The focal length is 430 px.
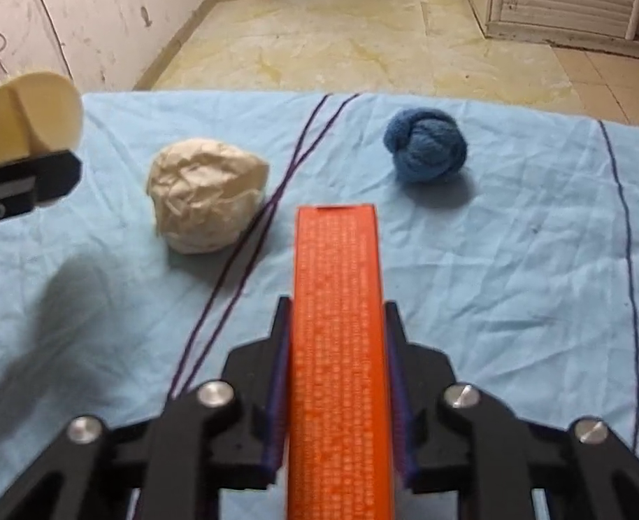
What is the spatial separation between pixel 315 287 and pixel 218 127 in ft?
0.507

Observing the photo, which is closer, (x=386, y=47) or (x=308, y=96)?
(x=308, y=96)

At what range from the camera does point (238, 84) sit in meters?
1.576

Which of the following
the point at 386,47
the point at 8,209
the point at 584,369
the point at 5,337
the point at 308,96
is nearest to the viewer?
the point at 8,209

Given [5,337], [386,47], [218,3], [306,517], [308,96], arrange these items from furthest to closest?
1. [218,3]
2. [386,47]
3. [308,96]
4. [5,337]
5. [306,517]

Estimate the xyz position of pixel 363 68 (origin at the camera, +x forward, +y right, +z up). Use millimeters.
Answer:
(1555, 168, 742)

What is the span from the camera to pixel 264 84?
155.0 centimetres

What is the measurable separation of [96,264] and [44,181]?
0.067m

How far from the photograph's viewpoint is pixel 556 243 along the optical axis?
6.46 inches

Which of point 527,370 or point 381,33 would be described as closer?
point 527,370

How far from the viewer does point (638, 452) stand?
0.112 m

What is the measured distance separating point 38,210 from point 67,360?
0.105 metres

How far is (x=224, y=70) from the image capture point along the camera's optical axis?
165.4cm

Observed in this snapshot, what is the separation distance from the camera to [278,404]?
0.084 meters

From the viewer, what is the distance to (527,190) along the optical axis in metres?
0.181

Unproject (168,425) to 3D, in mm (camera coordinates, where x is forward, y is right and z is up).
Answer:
(72, -28, -31)

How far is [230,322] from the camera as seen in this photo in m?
0.163

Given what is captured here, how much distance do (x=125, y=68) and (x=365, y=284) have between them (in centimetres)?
172.5

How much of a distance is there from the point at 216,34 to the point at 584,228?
6.969 ft

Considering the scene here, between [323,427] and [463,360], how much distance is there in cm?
7.0

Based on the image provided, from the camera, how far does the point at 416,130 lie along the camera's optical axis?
17.7 cm

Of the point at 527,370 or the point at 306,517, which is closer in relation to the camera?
the point at 306,517

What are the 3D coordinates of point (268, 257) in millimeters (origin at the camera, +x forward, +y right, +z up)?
(178, -21, 1)
